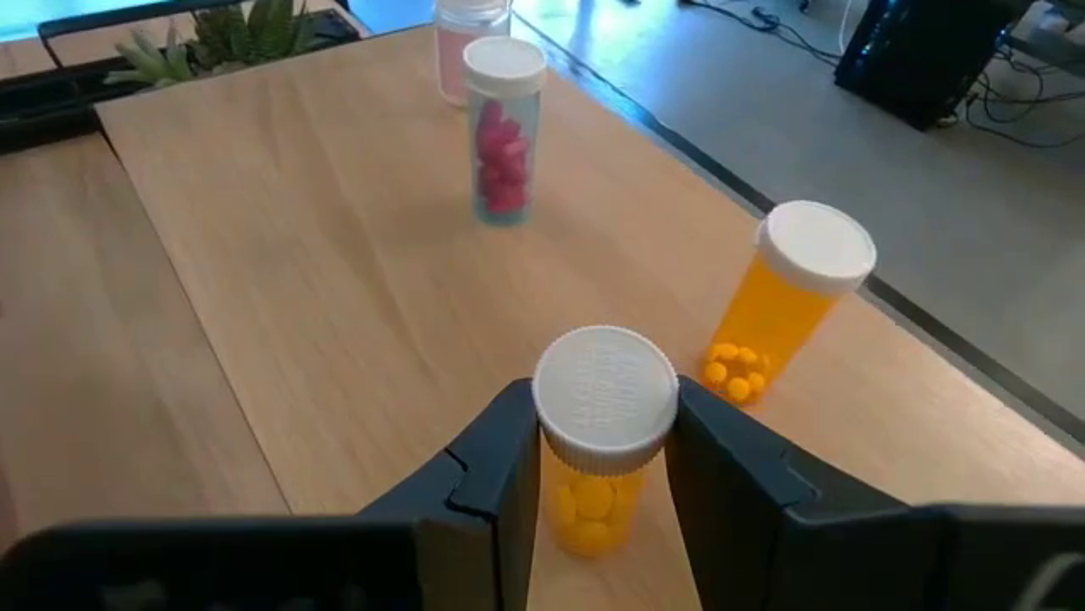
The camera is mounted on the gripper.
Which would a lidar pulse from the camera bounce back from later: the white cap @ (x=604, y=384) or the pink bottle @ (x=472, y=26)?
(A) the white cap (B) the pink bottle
B
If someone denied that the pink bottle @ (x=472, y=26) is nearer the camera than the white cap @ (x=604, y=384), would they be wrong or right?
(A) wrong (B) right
B
